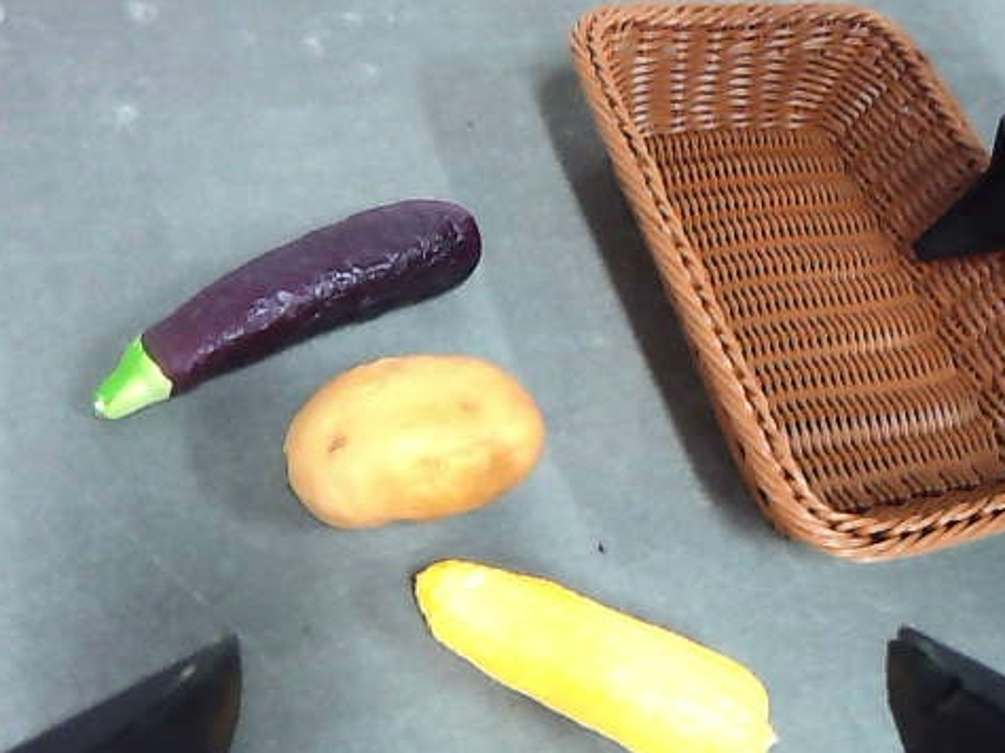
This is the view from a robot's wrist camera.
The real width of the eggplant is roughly 4 cm.
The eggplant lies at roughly 38 cm from the camera.
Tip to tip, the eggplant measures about 16 cm.
